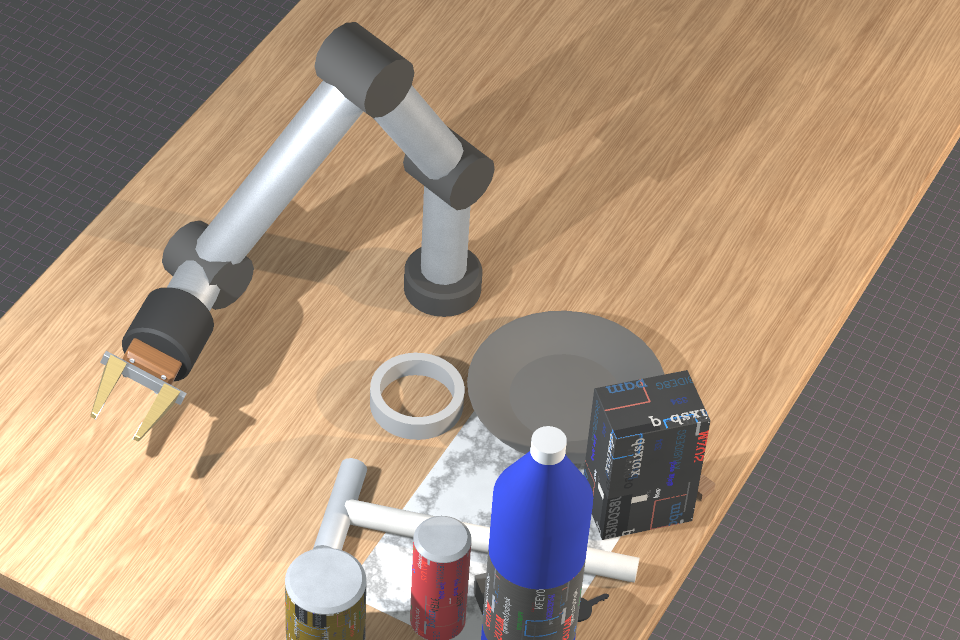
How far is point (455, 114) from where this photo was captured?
2.833 m

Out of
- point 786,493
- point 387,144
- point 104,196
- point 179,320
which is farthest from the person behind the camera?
point 104,196

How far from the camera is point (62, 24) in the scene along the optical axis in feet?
13.442

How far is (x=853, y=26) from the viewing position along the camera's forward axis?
2.967 m

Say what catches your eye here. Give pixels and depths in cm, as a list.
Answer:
- plate (552, 375): 257.3 cm
- box (645, 453): 235.3 cm

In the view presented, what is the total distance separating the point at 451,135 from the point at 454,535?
42.2 centimetres

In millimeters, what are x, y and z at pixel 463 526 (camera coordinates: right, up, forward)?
(-15, -189, 2276)

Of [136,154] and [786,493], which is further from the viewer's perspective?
[136,154]

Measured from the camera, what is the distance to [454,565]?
2260 millimetres

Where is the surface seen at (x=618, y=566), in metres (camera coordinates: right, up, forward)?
(0.133, -0.237, 2.391)

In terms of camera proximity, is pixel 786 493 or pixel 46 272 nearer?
pixel 46 272

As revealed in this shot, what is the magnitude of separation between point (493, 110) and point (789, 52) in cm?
36.8

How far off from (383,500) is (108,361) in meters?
0.306

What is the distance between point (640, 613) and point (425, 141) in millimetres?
499

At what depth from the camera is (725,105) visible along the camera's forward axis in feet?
9.398

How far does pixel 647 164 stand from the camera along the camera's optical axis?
2794 mm

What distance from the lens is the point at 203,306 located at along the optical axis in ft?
7.963

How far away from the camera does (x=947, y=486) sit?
3.535m
